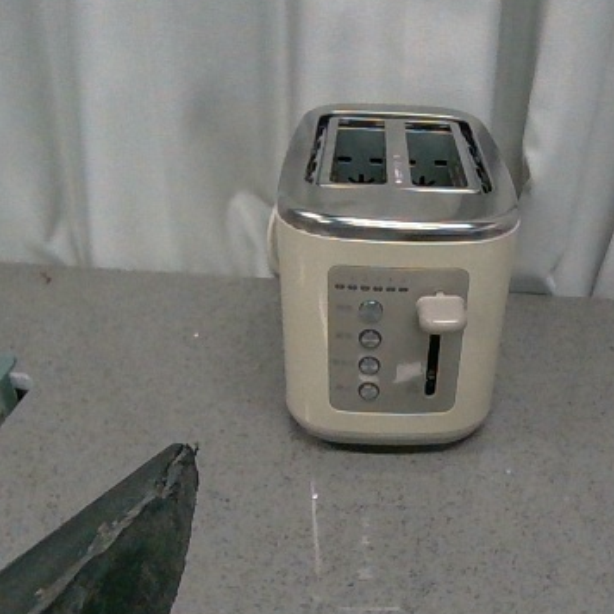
**Question:** How much more must the gripper move forward for its fingers to be level with the toaster at 395,219?
**Answer:** 298 millimeters

**Question:** Relative to the gripper, how far over to the left or right is the toaster at 395,219?
**Answer:** 19 millimeters left

